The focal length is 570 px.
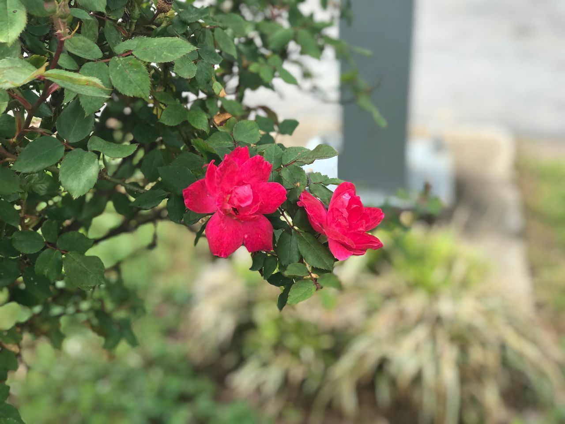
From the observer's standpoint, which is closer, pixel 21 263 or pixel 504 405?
pixel 21 263

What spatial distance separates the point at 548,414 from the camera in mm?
2131

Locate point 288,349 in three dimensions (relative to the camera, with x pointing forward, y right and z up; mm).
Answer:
(2252, 23, -542)

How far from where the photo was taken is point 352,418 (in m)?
2.11

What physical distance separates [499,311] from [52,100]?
2.08m

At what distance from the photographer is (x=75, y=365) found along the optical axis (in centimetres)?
223

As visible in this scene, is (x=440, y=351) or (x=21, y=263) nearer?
(x=21, y=263)

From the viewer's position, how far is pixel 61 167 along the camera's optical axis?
0.48 metres

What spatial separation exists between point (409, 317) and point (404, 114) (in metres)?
0.79

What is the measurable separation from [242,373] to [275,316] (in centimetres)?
25

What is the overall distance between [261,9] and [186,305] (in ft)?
6.16

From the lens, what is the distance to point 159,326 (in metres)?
2.50

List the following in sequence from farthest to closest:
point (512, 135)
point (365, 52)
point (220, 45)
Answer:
1. point (512, 135)
2. point (365, 52)
3. point (220, 45)

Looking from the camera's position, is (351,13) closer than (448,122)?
Yes

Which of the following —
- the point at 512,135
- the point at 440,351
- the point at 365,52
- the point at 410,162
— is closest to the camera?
the point at 365,52

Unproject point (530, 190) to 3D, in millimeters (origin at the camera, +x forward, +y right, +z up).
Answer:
(3664, 1590, 140)

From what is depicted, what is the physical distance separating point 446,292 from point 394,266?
23 cm

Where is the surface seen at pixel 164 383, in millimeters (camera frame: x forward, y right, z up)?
(2188, -452, -655)

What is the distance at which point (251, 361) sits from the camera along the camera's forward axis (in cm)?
229

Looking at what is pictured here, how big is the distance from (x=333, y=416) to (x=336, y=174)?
168cm

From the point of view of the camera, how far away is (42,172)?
563 mm

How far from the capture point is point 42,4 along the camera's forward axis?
1.43 ft

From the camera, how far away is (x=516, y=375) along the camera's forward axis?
88.9 inches
